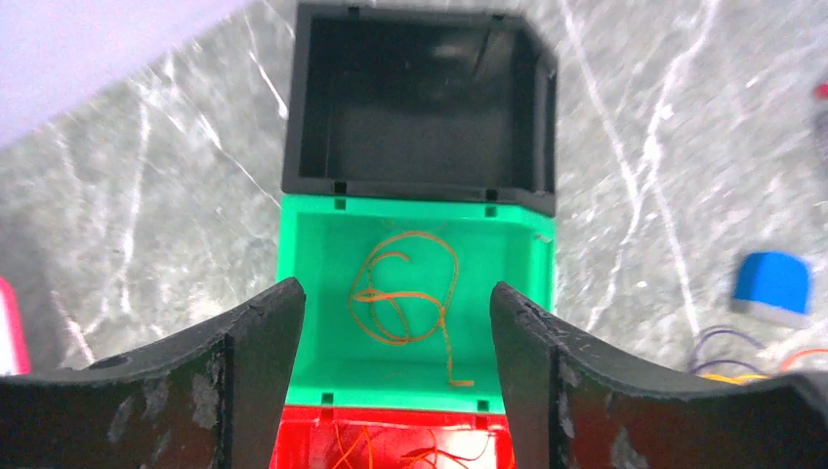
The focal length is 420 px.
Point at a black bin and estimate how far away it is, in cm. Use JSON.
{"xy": [421, 124], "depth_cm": 33.1}
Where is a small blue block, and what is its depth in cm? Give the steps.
Pixel: (774, 276)
Endpoints: (770, 306), (783, 253)
Span in pixels = √((783 - 770)² + (306 - 253)²) = 55 px
True span ≈ 4.1 cm
Depth = focal length × true span / span in pixels = 420 × 4.1 / 55 = 31.3 cm
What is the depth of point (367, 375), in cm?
27.3
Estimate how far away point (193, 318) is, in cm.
31.9
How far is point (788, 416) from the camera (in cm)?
3.6
